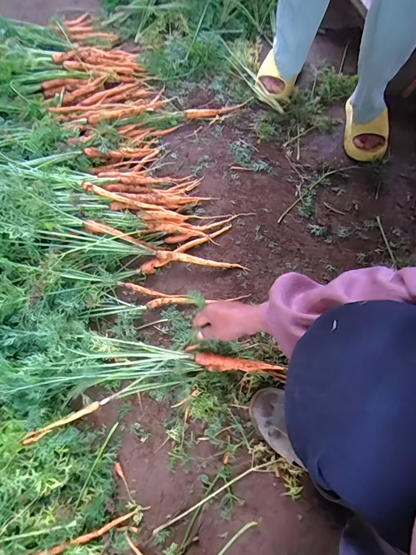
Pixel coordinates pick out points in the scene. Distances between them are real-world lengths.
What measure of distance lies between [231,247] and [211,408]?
34.9 cm

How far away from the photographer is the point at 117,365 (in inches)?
24.44

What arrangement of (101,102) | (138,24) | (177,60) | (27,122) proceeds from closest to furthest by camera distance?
(27,122) → (101,102) → (177,60) → (138,24)

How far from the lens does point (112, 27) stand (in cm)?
116.9

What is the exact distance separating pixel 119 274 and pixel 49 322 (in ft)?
0.554

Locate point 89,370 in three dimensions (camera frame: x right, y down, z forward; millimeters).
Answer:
(-217, 170, 610)

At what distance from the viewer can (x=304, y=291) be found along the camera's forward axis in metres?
0.492

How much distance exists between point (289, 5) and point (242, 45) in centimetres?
29.1

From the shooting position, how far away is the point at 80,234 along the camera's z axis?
69.7cm

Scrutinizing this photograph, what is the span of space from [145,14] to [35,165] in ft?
2.542

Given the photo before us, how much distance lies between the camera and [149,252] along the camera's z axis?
2.383ft

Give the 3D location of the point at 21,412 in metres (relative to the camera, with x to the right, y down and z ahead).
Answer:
(-0.320, 0.233, 0.571)

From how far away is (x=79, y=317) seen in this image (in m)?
0.665

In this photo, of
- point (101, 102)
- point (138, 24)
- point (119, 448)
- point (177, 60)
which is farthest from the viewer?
point (138, 24)

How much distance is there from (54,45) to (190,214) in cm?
70.2

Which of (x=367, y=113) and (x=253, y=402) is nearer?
(x=253, y=402)

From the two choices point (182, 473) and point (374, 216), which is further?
point (374, 216)

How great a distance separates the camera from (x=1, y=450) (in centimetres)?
53.8

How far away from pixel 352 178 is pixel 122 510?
0.873 m

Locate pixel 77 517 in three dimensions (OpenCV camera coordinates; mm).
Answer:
(-205, 377, 523)

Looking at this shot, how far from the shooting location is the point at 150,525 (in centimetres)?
54.1

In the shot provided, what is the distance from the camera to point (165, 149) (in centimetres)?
89.9
